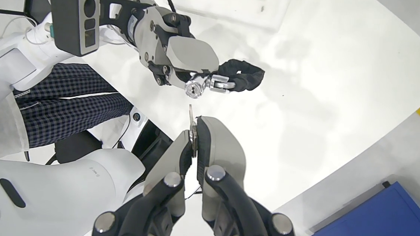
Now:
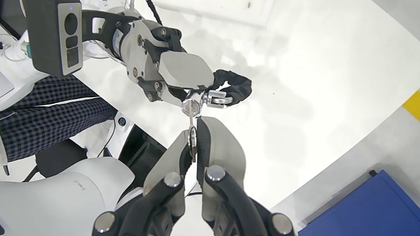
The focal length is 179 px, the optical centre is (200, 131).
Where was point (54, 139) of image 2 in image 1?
[73, 130]
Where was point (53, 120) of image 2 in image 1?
[73, 112]
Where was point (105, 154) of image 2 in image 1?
[119, 146]
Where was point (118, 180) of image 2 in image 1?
[129, 170]
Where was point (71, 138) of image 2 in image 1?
[89, 130]
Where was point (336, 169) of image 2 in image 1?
[348, 177]
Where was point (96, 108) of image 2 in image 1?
[113, 103]
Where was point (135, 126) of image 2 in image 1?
[148, 121]
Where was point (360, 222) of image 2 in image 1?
[369, 233]
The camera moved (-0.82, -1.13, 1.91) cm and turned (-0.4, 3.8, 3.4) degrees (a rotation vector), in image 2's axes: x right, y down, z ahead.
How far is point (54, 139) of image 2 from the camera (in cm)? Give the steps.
Match in image 1: (73, 130)
Lens distortion: small
Corrected for the turn = (73, 130) rotated by (0.4, -3.8, -3.4) degrees = (54, 137)
Parallax in y = 137 - 139 = -2 px, too small to triangulate
Depth: about 80.0 cm
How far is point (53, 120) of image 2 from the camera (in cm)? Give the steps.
Match in image 1: (73, 112)
Lens distortion: small
Corrected for the turn = (73, 112) rotated by (0.4, -3.8, -3.4) degrees = (53, 118)
Parallax in y = 118 - 120 = -2 px, too small to triangulate
Depth: about 77.4 cm
